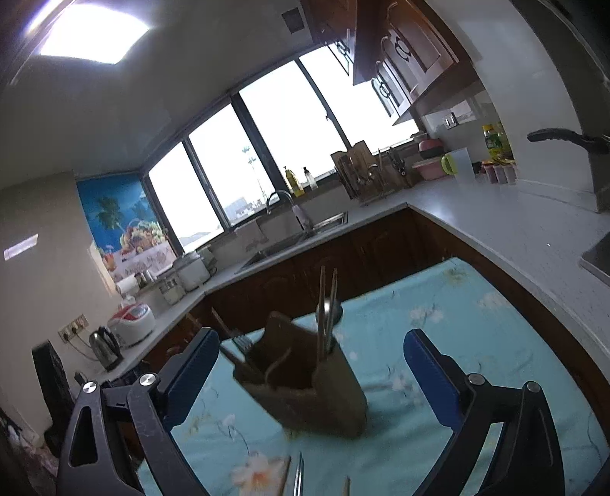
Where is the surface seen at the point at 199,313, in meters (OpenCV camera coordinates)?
(-0.704, 0.426, 1.428)

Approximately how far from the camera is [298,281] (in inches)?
54.43

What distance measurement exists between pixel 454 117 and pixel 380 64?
21.38 inches

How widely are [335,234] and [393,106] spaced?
96.4 cm

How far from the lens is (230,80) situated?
5.321 feet

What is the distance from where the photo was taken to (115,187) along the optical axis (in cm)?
172.8

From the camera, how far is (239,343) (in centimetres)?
32.4

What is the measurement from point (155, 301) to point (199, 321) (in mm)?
613

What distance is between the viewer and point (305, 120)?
1.791 m

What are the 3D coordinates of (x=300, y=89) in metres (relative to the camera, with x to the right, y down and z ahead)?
(-0.048, -1.367, 1.716)

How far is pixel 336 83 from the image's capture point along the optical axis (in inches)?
64.57

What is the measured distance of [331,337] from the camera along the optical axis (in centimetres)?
26.2

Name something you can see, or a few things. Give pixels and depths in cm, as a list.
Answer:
- fork (240, 341): 32.6 cm

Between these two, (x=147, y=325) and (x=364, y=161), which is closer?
(x=147, y=325)

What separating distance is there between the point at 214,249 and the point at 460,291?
204.2 cm

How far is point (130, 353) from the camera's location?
0.956m

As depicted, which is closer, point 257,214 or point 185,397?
point 185,397

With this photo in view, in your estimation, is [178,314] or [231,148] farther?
[231,148]
